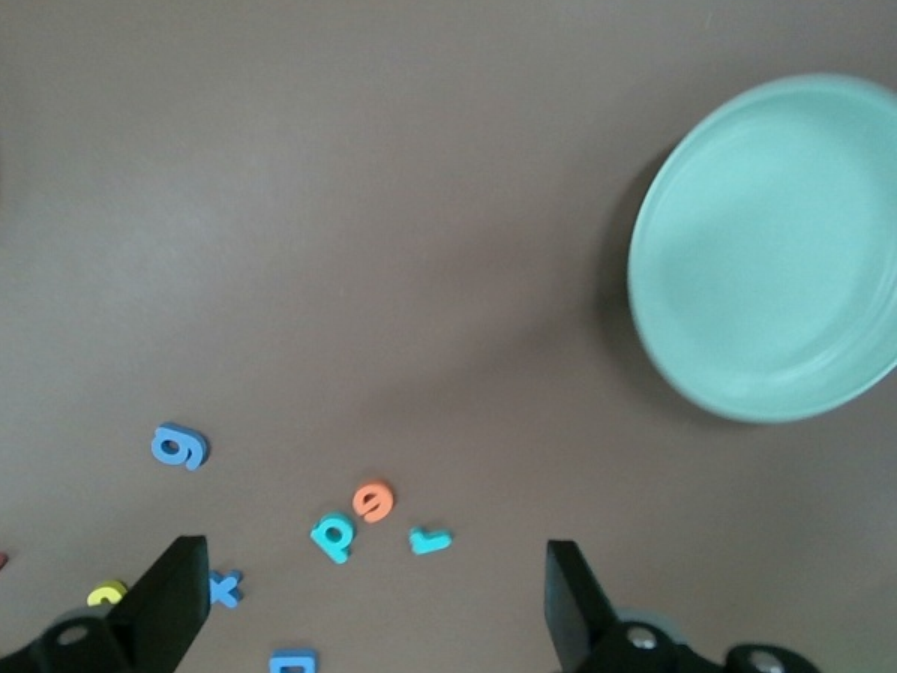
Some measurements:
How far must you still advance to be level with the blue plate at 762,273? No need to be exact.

21 centimetres.

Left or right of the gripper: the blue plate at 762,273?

Right, no doubt.

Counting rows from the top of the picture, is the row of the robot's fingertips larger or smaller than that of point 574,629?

The row number is smaller for the robot's fingertips.

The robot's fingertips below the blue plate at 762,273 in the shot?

Yes.

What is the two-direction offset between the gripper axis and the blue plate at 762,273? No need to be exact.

It's 23 centimetres to the right and 8 centimetres up in the gripper's frame.

